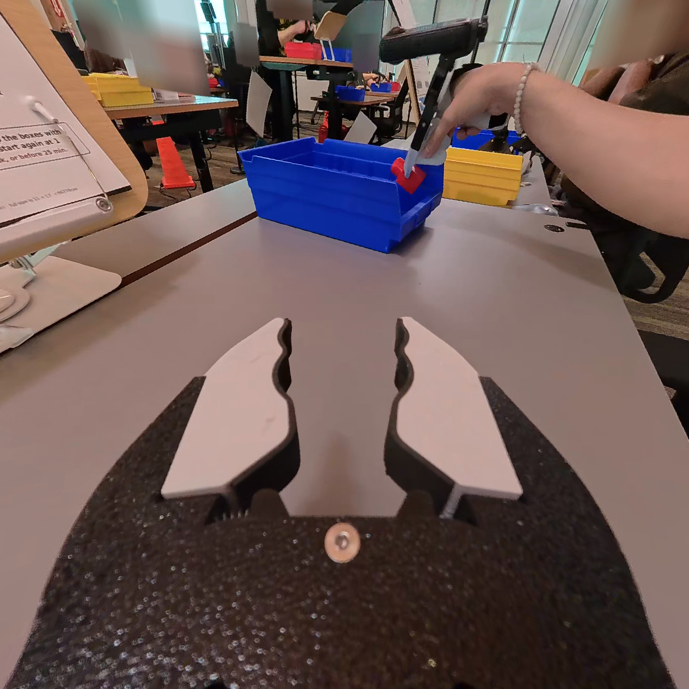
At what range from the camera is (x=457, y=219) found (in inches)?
22.40

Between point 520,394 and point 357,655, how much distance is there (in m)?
0.27

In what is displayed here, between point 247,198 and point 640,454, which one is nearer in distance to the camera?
point 640,454

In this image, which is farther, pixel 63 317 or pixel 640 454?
pixel 63 317

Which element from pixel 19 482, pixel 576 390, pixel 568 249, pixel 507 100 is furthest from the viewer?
pixel 568 249

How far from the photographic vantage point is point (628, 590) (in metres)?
0.05

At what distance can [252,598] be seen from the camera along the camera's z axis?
0.04 m

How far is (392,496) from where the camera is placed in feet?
0.63

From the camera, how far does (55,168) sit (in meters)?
0.26

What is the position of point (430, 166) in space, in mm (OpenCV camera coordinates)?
(152, -317, 515)

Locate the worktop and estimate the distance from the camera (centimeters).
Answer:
[336,284], 38.2 centimeters

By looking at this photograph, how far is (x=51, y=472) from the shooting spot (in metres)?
0.20

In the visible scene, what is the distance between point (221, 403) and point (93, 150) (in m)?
0.36

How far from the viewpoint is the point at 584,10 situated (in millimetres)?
4476

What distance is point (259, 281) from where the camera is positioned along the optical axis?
380 mm

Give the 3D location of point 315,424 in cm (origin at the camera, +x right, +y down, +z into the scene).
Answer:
(-2.3, 6.3, 23.0)

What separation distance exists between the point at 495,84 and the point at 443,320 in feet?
0.96

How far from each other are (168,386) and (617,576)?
283 millimetres
